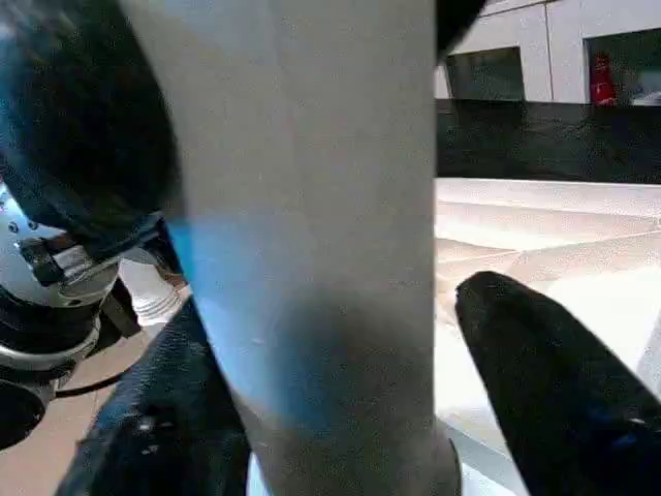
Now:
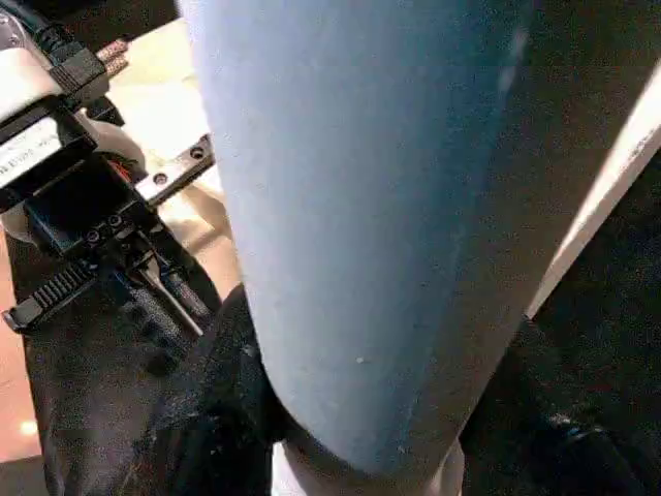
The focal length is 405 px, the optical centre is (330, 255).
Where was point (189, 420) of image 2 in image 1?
on the gripper
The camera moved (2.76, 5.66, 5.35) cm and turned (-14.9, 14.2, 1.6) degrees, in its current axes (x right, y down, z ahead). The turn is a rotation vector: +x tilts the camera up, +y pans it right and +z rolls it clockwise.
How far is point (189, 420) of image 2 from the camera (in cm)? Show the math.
Match in image 1: it moves with the camera, so can't triangulate
Depth by eye ≈ 6.1 cm
